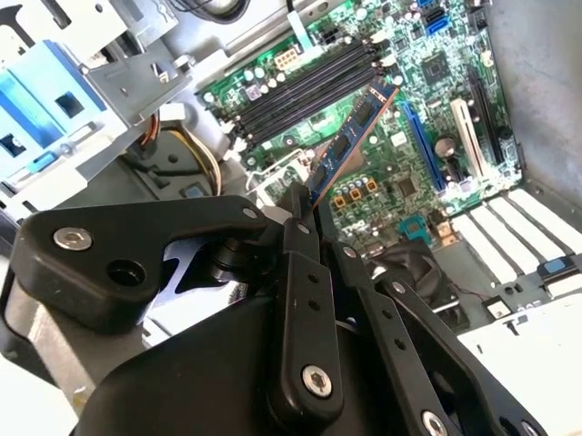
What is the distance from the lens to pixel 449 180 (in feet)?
1.210

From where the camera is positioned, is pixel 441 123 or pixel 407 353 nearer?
pixel 407 353

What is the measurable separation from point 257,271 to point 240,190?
257 mm

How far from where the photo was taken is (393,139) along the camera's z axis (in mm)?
352

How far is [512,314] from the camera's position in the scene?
0.266 m

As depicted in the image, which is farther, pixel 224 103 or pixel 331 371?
pixel 224 103

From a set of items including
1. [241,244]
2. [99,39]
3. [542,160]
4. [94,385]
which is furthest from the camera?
[542,160]

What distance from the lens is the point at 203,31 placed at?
0.313m

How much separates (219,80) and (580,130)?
11.43 inches

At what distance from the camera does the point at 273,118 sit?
335 millimetres

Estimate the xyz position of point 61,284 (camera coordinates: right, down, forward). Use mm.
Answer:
(-41, 12, 64)

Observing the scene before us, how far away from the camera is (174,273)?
3.71 inches

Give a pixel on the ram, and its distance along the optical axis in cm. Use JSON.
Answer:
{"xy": [350, 137], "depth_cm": 14.8}

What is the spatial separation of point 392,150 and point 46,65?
288 millimetres

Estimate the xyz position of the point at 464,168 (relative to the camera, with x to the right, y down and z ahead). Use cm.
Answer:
(18.0, -5.0, 36.9)

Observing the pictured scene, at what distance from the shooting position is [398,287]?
11.5 centimetres

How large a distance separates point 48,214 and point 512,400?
4.36 inches

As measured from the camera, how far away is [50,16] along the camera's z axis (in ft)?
0.557
